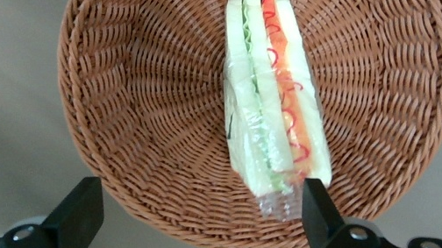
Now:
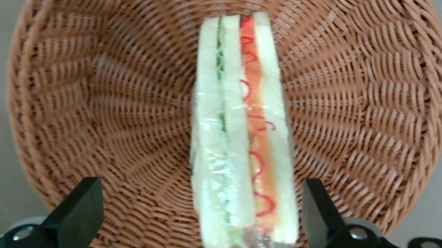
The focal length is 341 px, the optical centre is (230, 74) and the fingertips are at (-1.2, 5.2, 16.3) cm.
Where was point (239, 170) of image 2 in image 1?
[275, 123]
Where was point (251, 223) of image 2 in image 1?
[289, 167]
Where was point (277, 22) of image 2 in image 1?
out of view
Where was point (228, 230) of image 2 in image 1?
[270, 174]
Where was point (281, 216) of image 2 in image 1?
[315, 160]
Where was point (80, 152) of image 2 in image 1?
[123, 131]
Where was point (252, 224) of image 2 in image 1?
[290, 168]
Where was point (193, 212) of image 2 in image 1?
[228, 181]
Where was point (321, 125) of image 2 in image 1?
[342, 91]
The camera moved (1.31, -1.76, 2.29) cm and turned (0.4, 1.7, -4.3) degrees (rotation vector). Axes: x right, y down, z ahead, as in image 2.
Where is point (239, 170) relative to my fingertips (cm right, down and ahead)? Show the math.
Match in image 1: (275, 123)
Lens distortion: small
Corrected for the turn = (275, 123) rotated by (-0.4, -1.7, 4.3) degrees = (261, 128)
Parallax in y = 128 − 170 = -42 px
Pixels from centre = 128 − 74 = 54 px
Depth = (focal length × move down − pixels from centre × move ahead) ÷ parallax = (341 × (-1.76) − 54 × 2.29) ÷ (-42) = (-600.16 − 123.66) ÷ (-42) = -723.82 ÷ (-42) = 17.2 cm
Right of the camera = (x − centre x) × depth ÷ focal length = (239 − 230) × 17.2 ÷ 341 = 0.5 cm
Down from the camera = (y − centre y) × depth ÷ focal length = (170 − 74) × 17.2 ÷ 341 = 4.8 cm
Offset = (right, down, depth) − fingertips = (0.5, 4.8, 17.2) − (-1.2, 5.2, 16.3) = (1.7, -0.4, 0.9) cm
Between the fingers? maybe
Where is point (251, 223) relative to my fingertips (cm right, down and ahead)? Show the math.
Match in image 1: (289, 167)
Lens distortion: small
Corrected for the turn = (289, 167) rotated by (-0.4, -1.7, 4.3) degrees = (272, 173)
Parallax in y = 173 − 223 = -50 px
Pixels from centre = 173 − 74 = 99 px
Depth = (focal length × move down − pixels from centre × move ahead) ÷ parallax = (341 × (-1.76) − 99 × 2.29) ÷ (-50) = (-600.16 − 226.71) ÷ (-50) = -826.87 ÷ (-50) = 16.5 cm
Right of the camera = (x − centre x) × depth ÷ focal length = (251 − 230) × 16.5 ÷ 341 = 1.0 cm
Down from the camera = (y − centre y) × depth ÷ focal length = (223 − 74) × 16.5 ÷ 341 = 7.2 cm
Offset = (right, down, depth) − fingertips = (1.0, 7.2, 16.5) − (-1.2, 5.2, 16.3) = (2.2, 2.0, 0.2) cm
Between the fingers? no
